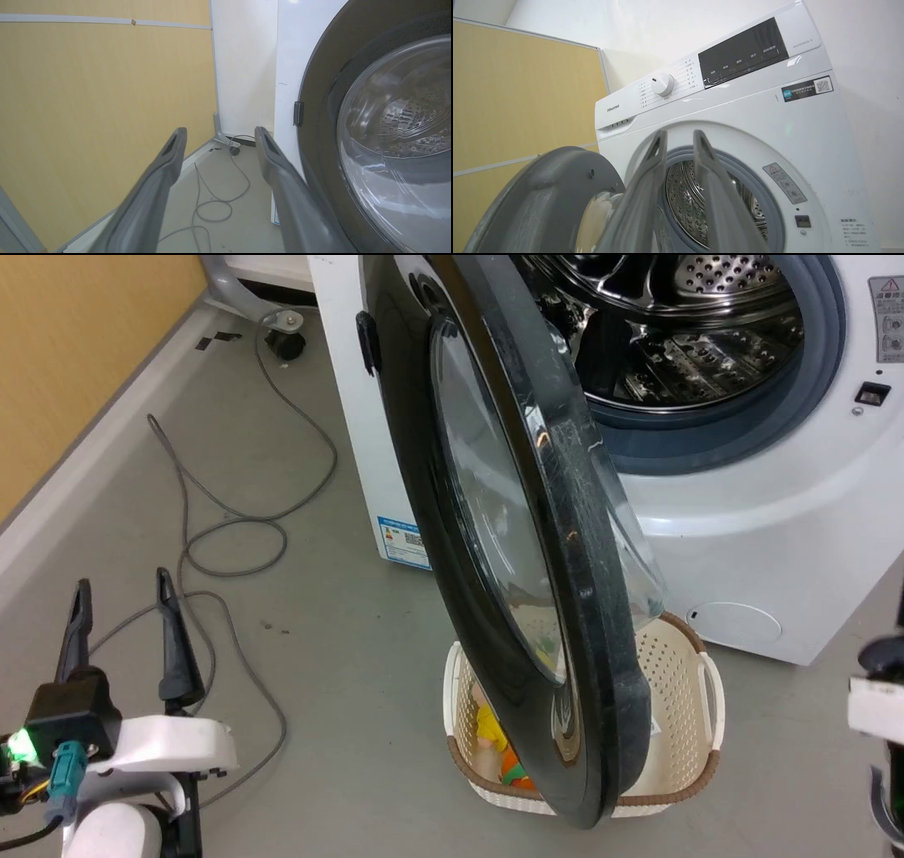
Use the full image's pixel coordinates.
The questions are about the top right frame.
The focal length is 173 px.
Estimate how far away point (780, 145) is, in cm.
28.6
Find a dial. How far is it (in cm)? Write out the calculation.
Location: (662, 84)
Edges: (659, 95), (665, 72)
Apparent size = sqrt((665 - 659)^2 + (95 - 72)^2) = 24 px
Actual size ≈ 5.4 cm
Depth = focal length * actual size / apparent size = 173 * 5.4 / 24 = 38.9 cm
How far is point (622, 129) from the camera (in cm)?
48.8
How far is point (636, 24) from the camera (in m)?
0.939
